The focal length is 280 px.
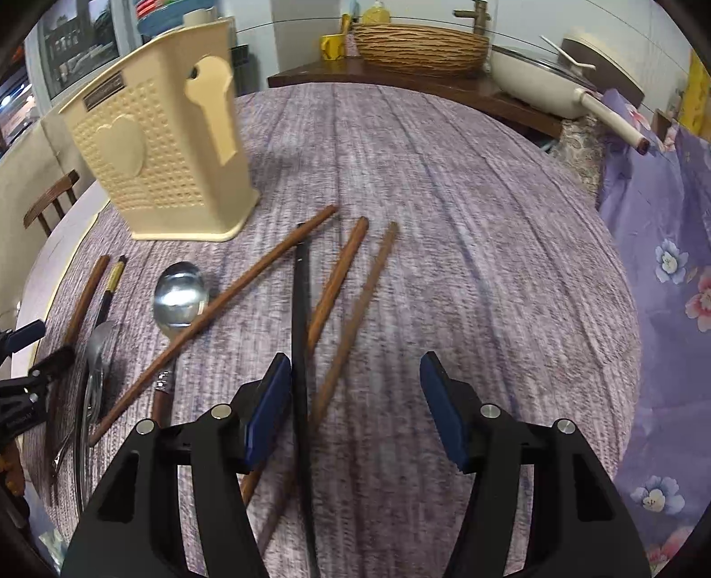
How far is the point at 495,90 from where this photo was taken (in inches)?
19.06

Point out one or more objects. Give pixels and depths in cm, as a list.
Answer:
- wooden-handled spoon [180,293]: 14.2 cm
- purple-clothed table [467,186]: 22.5 cm
- black chopstick [302,311]: 15.4 cm
- cream utensil holder [171,150]: 12.5 cm

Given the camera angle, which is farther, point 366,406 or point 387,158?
point 387,158

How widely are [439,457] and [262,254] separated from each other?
6.38 inches

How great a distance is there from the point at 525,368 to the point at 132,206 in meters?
0.309

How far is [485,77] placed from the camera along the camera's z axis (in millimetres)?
577

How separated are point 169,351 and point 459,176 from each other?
0.272 meters

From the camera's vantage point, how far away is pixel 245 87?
71.3cm

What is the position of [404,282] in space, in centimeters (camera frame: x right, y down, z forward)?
(3.0, -0.4, 16.6)

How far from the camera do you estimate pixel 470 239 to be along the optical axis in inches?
7.31

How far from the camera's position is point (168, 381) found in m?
0.129

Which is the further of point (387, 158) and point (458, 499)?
point (387, 158)

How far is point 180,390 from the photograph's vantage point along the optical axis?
126 mm

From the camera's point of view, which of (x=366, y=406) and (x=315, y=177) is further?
(x=315, y=177)

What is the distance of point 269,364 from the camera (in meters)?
0.137

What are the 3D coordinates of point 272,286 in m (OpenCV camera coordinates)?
(-0.051, -0.002, 0.166)

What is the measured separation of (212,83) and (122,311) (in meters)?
0.181

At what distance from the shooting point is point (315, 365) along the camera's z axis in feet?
0.450
